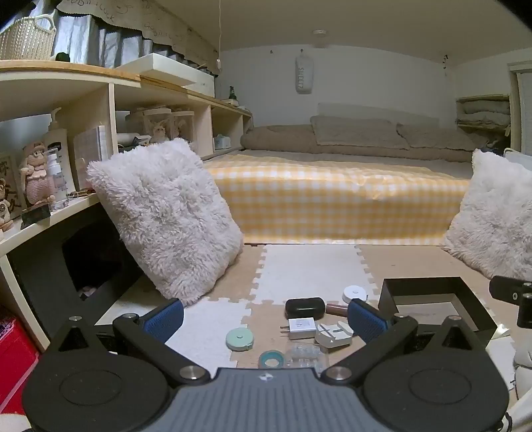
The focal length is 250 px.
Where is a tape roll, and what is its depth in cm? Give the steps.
Pixel: (271, 359)
Opposite edges: (258, 359), (284, 359)
Size in the image = 284 - 258 = 26 px
Actual size ≈ 4.1 cm
Depth = focal length × actual size / size in the image = 250 × 4.1 / 26 = 39.4 cm
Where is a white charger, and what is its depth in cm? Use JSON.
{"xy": [301, 328], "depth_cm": 41.2}
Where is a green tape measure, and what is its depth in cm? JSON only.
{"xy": [239, 338], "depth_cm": 40.8}
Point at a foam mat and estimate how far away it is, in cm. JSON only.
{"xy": [309, 265], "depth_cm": 65.3}
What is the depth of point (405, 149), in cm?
153.9
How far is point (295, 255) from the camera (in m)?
0.711
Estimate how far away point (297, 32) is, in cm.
137.3
